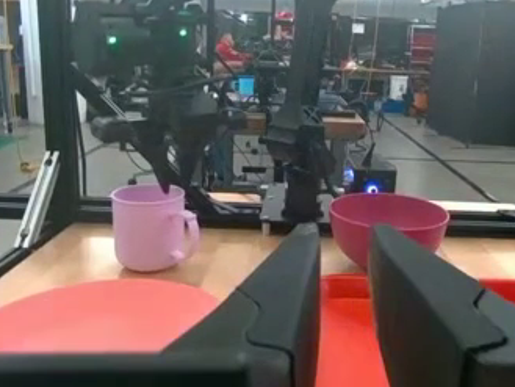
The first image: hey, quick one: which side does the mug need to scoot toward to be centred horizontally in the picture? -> Right
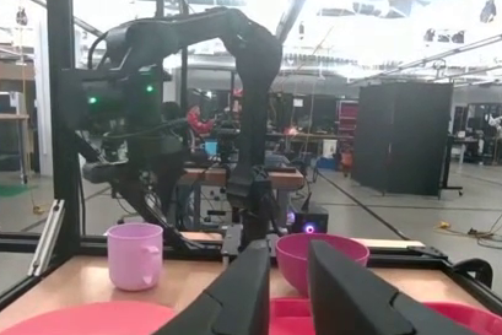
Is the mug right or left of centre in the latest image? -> Left
